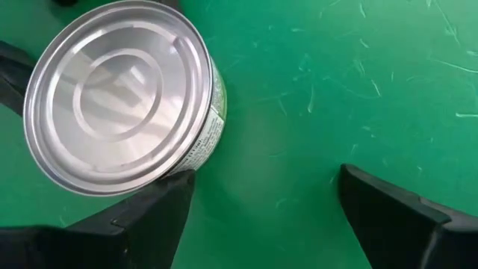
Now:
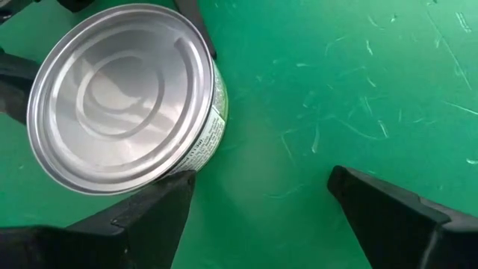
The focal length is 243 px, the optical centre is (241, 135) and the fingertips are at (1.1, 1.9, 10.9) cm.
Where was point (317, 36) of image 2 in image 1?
[311, 2]
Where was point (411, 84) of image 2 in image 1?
[403, 43]
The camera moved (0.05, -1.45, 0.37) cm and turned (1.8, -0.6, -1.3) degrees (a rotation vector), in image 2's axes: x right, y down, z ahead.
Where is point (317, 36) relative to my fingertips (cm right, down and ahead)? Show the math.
Match in image 1: (311, 2)
Lens distortion: small
Without the rotation = (311, 2) rotated by (-1.8, 0.6, 1.3) degrees = (315, 13)
Disparity in y = 13 - 36 = -23 px
Pixels from centre = 13 - 135 = -122 px
Depth = (focal length × move down - pixels from centre × move ahead) / disparity = (243 × (-1.45) - (-122) × 0.37) / (-23) = (-352.35 - (-45.14)) / (-23) = -307.21 / (-23) = 13.4 cm
Right of the camera = (x - centre x) × depth / focal length = (317 - 241) × 13.4 / 243 = 4.2 cm
Down from the camera = (y - centre y) × depth / focal length = (36 - 135) × 13.4 / 243 = -5.5 cm
From the fingertips = (right, down, depth) - fingertips = (4.2, -5.5, 13.4) - (1.1, 1.9, 10.9) = (3.1, -7.4, 2.5) cm
Between the fingers? no
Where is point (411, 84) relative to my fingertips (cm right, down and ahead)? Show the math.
Match in image 1: (403, 43)
Lens distortion: small
Without the rotation = (403, 43) rotated by (-1.8, 0.6, 1.3) degrees = (407, 55)
Disparity in y = 55 - 84 = -29 px
Pixels from centre = 55 - 135 = -80 px
Depth = (focal length × move down - pixels from centre × move ahead) / disparity = (243 × (-1.45) - (-80) × 0.37) / (-29) = (-352.35 - (-29.6)) / (-29) = -322.75 / (-29) = 11.1 cm
Right of the camera ≈ 7.9 cm
Down from the camera ≈ -2.4 cm
From the fingertips = (right, down, depth) - fingertips = (7.9, -2.4, 11.1) - (1.1, 1.9, 10.9) = (6.8, -4.3, 0.2) cm
Between the fingers? no
